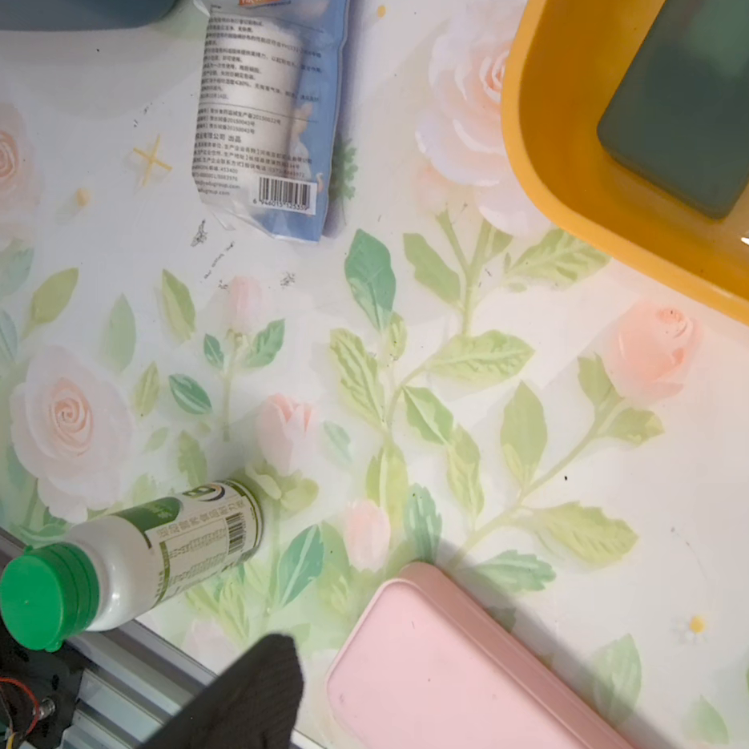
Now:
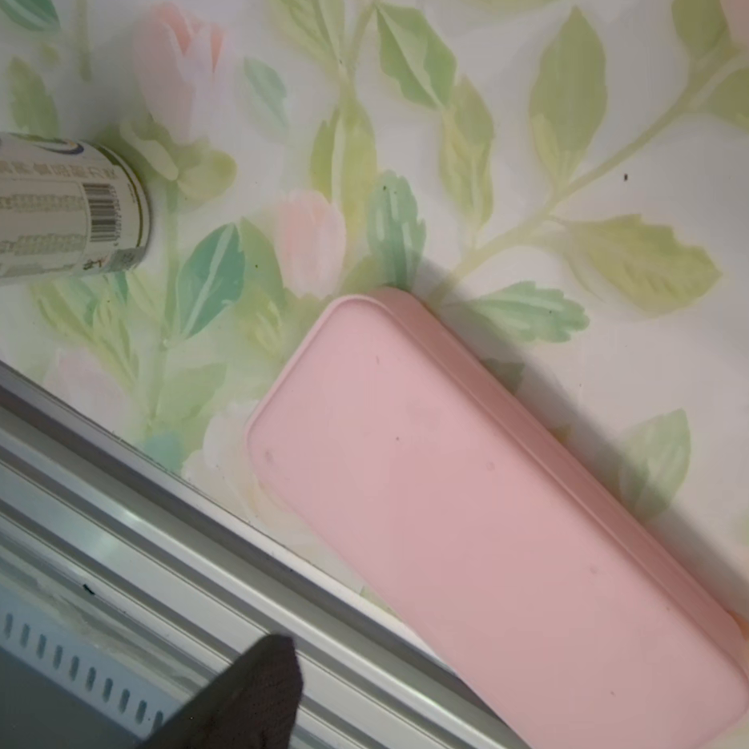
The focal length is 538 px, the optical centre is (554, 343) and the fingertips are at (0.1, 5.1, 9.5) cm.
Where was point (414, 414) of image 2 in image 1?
[438, 661]
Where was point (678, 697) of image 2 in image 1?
out of view
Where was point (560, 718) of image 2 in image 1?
out of view
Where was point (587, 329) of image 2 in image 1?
[555, 580]
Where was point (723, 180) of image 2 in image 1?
[628, 476]
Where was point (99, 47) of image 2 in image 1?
[235, 421]
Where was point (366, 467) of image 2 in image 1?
[409, 703]
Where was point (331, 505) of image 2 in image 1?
[385, 734]
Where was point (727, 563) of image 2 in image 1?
out of view
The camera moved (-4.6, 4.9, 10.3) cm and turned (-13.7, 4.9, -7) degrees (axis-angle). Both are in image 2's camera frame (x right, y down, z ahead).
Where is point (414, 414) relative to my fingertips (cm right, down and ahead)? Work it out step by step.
In image 1: (438, 661)
Lens distortion: small, but non-square pixels can throw off triangulation
Estimated depth ≈ 18.5 cm
Right of the camera = (x − centre x) × depth / focal length = (414 − 554) × 18.5 / 538 = -4.8 cm
Down from the camera = (y − centre y) × depth / focal length = (414 − 343) × 18.5 / 538 = 2.4 cm
From the fingertips = (right, down, depth) − fingertips = (-4.8, 2.4, 18.5) − (0.1, 5.1, 9.5) = (-4.9, -2.7, 9.0) cm
If I closed now, would that point be between the fingertips? no
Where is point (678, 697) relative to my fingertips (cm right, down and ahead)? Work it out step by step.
In image 1: out of view, so can't triangulate
Estimated depth ≈ 19.0 cm
Right of the camera ≈ 4.4 cm
Down from the camera ≈ 11.6 cm
From the fingertips = (right, down, depth) − fingertips = (4.4, 11.6, 19.0) − (0.1, 5.1, 9.5) = (4.3, 6.5, 9.5) cm
If I closed now, would that point be between the fingertips? no
